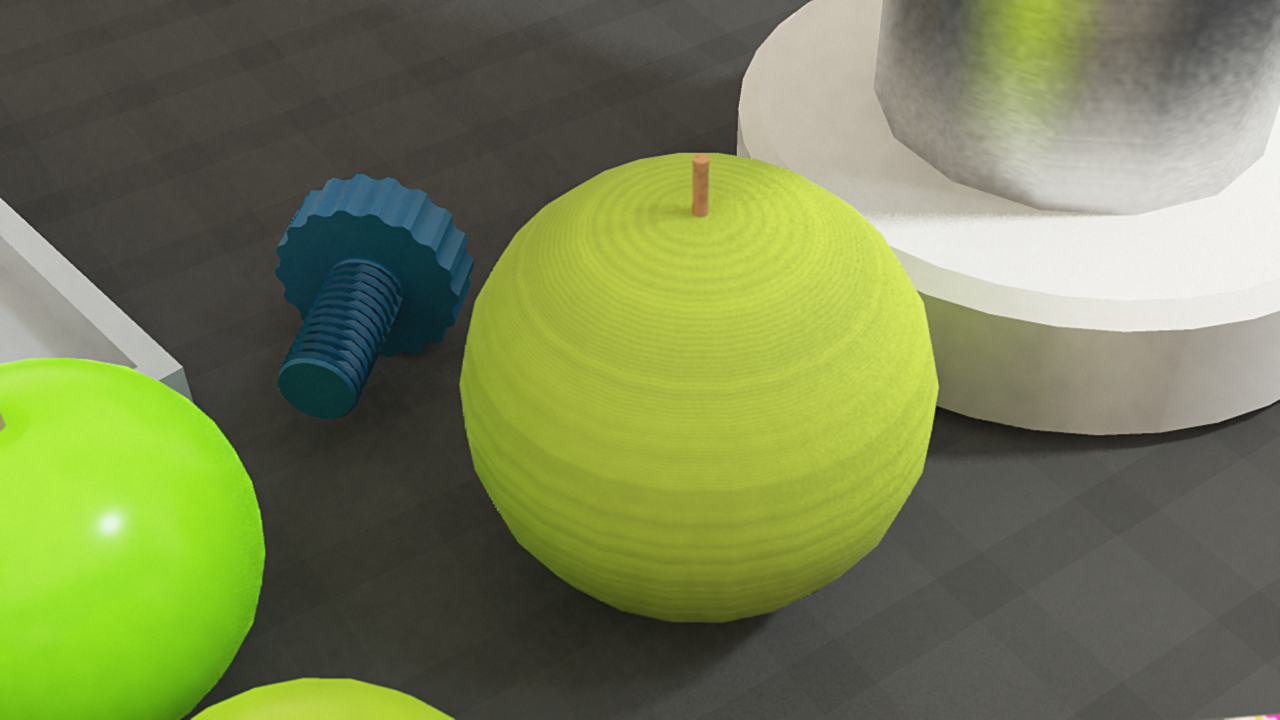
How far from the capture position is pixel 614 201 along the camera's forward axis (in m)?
0.243

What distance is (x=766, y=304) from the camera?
22.8 centimetres

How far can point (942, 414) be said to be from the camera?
0.309m

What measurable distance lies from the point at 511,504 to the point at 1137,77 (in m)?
0.137

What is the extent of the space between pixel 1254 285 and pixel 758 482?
4.55 inches

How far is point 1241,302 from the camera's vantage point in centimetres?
28.2

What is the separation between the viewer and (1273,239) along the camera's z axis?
293mm

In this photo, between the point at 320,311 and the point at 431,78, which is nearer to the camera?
the point at 320,311

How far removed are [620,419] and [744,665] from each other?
63mm

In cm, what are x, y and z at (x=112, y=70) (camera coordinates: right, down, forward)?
(-13.9, -7.7, 40.7)

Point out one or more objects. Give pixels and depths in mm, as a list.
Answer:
- bolt (365, 286): 301 mm

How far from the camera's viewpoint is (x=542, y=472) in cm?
23.4

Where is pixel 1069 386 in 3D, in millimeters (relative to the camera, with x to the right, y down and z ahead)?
(81, 5, 291)

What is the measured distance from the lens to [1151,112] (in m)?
0.283

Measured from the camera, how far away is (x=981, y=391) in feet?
0.977

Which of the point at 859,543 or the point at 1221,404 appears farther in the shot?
the point at 1221,404

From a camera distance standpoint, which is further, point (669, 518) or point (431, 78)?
point (431, 78)
